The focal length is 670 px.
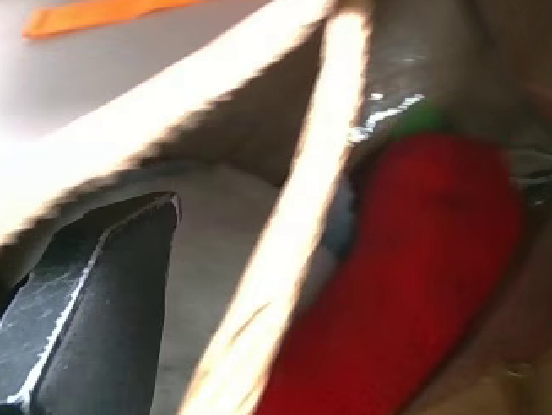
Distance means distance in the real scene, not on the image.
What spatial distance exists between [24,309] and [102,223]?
0.016m

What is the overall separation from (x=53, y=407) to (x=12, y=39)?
1.415 feet

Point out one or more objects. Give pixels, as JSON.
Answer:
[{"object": "red plush toy", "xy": [395, 270]}]

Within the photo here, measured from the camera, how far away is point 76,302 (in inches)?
2.71

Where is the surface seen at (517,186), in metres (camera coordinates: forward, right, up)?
(0.194, 0.073, 0.006)

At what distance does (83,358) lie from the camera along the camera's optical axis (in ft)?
0.224

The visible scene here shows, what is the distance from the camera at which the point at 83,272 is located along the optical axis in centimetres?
7.2

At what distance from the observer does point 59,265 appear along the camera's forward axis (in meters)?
0.074

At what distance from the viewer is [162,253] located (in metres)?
0.093

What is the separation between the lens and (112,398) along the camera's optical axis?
0.074 meters

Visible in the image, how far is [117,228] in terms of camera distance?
0.267ft

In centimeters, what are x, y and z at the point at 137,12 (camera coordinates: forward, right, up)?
(39.3, -8.2, 11.6)

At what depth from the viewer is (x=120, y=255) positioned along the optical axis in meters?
0.079

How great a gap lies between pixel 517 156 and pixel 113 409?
0.157 meters
